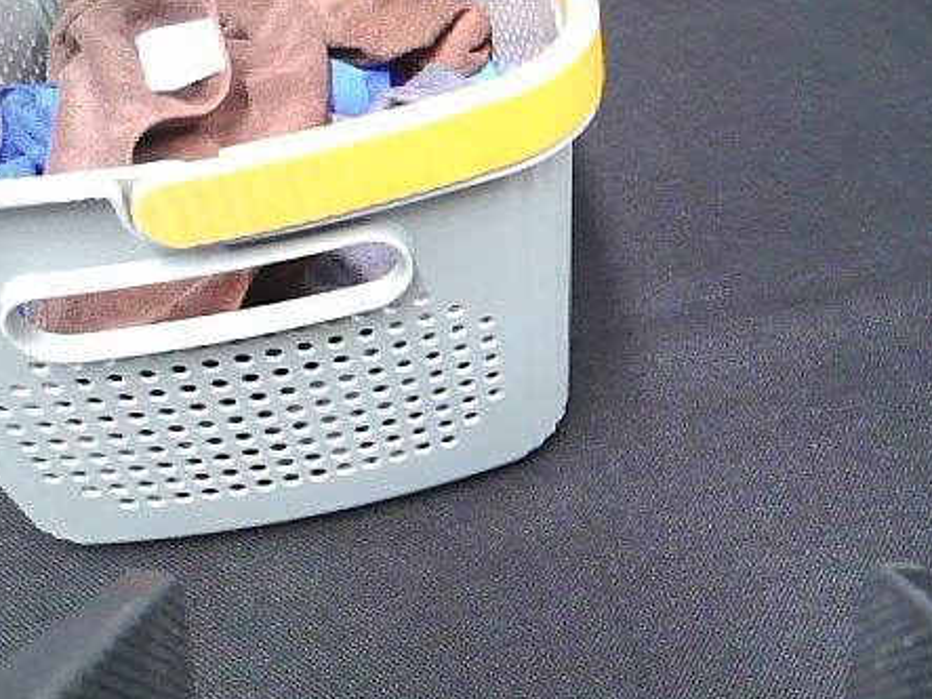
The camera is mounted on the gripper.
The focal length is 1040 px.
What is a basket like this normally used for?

It is normally used for holding and carrying things such as laundry.

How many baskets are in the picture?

There is one basket.

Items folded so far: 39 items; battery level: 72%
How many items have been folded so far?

So far, 39 items have been folded.

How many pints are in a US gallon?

Eight pints

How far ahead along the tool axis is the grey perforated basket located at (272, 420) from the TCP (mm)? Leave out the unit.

239

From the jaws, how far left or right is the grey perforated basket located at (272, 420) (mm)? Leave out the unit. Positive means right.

-84

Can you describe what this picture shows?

A light grey plastic basket with a yellow handle holds brown and blue cloth items on a dark fabric surface, with two dark gripper fingers at the bottom edge.

